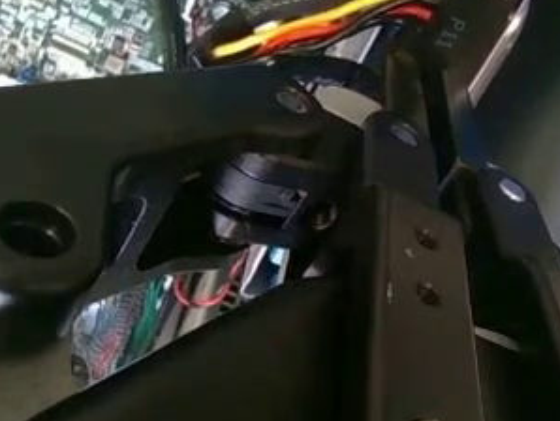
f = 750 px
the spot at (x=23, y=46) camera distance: 12 inches
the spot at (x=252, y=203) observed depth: 4 inches
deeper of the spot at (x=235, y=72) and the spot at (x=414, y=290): The spot at (x=235, y=72)
